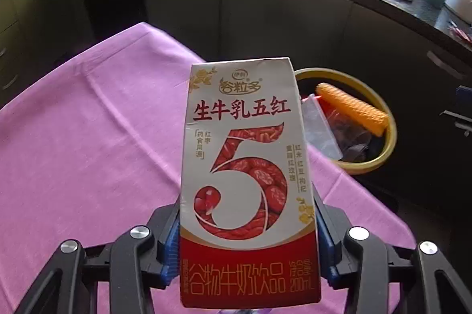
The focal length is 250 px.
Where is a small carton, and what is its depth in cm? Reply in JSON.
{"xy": [247, 214], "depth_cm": 8.6}
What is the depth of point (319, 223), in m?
0.08
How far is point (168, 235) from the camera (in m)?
0.08
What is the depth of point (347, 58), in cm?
66.3
